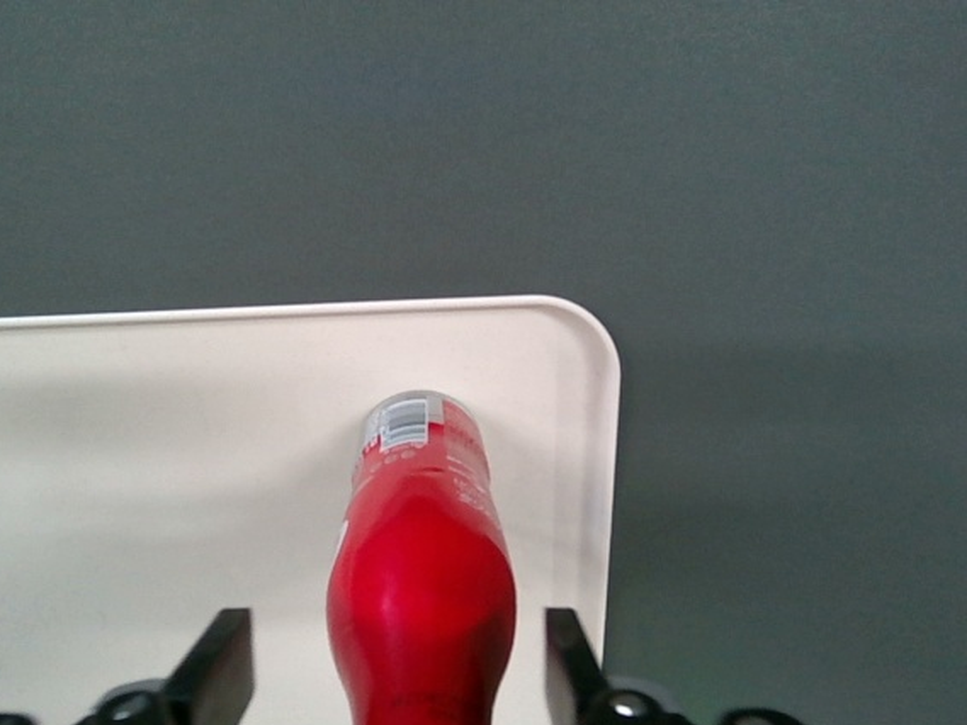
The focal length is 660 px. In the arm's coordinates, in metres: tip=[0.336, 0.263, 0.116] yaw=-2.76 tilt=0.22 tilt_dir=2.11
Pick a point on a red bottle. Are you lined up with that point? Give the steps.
Red bottle: pixel (420, 584)
Spot straight below the gripper: (389, 633)
Error right in the image ≈ 0.008 m
Error up in the image ≈ 0.019 m
Image right, in the arm's axes = (cos(yaw), sin(yaw)) = (cos(-2.76), sin(-2.76)) = (-0.928, -0.372)
Image up, in the arm's axes = (-sin(yaw), cos(yaw)) = (0.372, -0.928)
Move = error right · image right + error up · image up = 0.008 · (-0.928, -0.372) + 0.019 · (0.372, -0.928) = (0.000, -0.021) m
New position = tip + move = (0.336, 0.263) + (0.000, -0.021) = (0.336, 0.242) m
Length of the move = √(0.000² + (-0.021)²) = 0.021 m
Lined up (within 0.02 m)? 0.021 ≥ 0.02, so no
